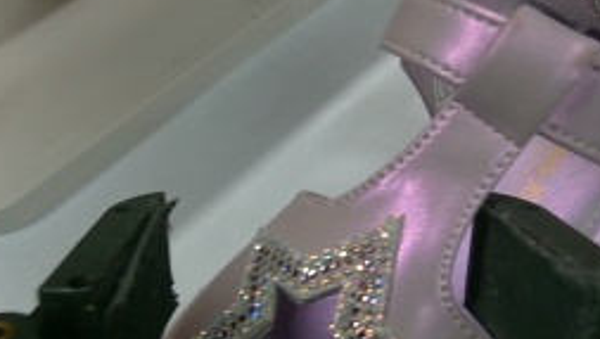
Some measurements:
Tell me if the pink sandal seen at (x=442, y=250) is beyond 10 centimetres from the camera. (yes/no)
no
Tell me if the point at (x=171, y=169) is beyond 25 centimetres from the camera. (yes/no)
no
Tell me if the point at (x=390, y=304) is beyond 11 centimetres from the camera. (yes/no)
no
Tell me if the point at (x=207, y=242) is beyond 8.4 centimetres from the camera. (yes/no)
yes
